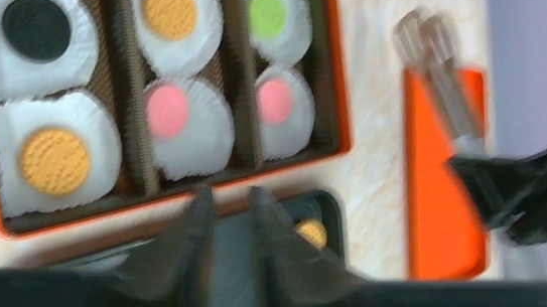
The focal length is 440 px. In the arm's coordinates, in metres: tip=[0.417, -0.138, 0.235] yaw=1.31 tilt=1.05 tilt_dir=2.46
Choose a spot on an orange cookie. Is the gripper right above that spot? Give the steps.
Orange cookie: pixel (52, 157)
Where the gripper would land: (69, 174)
Error right in the picture ≈ -0.012 m
Error up in the picture ≈ 0.012 m
Picture right, in the arm's axes = (cos(yaw), sin(yaw)) = (cos(1.31), sin(1.31)) = (0.258, 0.966)
Picture up, in the arm's axes = (-sin(yaw), cos(yaw)) = (-0.966, 0.258)
Move = error right * picture right + error up * picture up = -0.012 * (0.258, 0.966) + 0.012 * (-0.966, 0.258) = (-0.015, -0.008) m
New position = tip + move = (0.417, -0.138) + (-0.015, -0.008) = (0.402, -0.146) m
Length of the move = sqrt((-0.015)^2 + (-0.008)^2) = 0.017 m
Lined up (within 0.02 m)? 0.017 < 0.02, so yes
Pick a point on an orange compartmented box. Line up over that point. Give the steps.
Orange compartmented box: pixel (150, 42)
Where the gripper would land: (69, 174)
Error right in the picture ≈ 0.064 m
Error up in the picture ≈ 0.107 m
Picture right, in the arm's axes = (cos(yaw), sin(yaw)) = (cos(1.31), sin(1.31)) = (0.258, 0.966)
Picture up, in the arm's axes = (-sin(yaw), cos(yaw)) = (-0.966, 0.258)
Move = error right * picture right + error up * picture up = 0.064 * (0.258, 0.966) + 0.107 * (-0.966, 0.258) = (-0.087, 0.089) m
New position = tip + move = (0.417, -0.138) + (-0.087, 0.089) = (0.330, -0.049) m
Length of the move = sqrt((-0.087)^2 + 0.089^2) = 0.124 m
Lined up before moving (within 0.02 m)? 0.124 >= 0.02, so no
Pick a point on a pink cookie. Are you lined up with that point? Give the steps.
Pink cookie: pixel (165, 97)
Where the gripper would land: (69, 174)
Error right in the picture ≈ 0.074 m
Error up in the picture ≈ 0.062 m
Picture right, in the arm's axes = (cos(yaw), sin(yaw)) = (cos(1.31), sin(1.31)) = (0.258, 0.966)
Picture up, in the arm's axes = (-sin(yaw), cos(yaw)) = (-0.966, 0.258)
Move = error right * picture right + error up * picture up = 0.074 * (0.258, 0.966) + 0.062 * (-0.966, 0.258) = (-0.041, 0.087) m
New position = tip + move = (0.417, -0.138) + (-0.041, 0.087) = (0.376, -0.051) m
Length of the move = sqrt((-0.041)^2 + 0.087^2) = 0.096 m
Lined up (within 0.02 m)? 0.096 >= 0.02, so no
